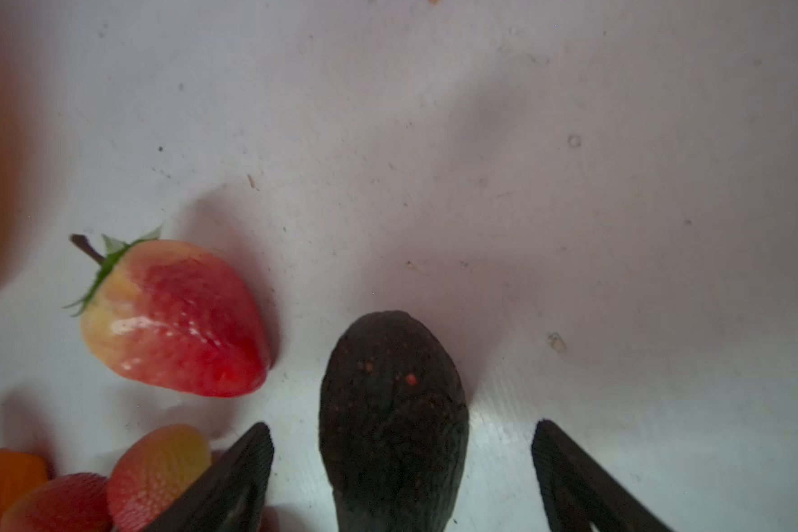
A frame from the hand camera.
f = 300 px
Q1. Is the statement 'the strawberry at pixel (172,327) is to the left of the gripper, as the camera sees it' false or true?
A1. True

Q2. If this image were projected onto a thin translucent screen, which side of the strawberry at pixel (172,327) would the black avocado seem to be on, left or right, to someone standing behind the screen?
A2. Left

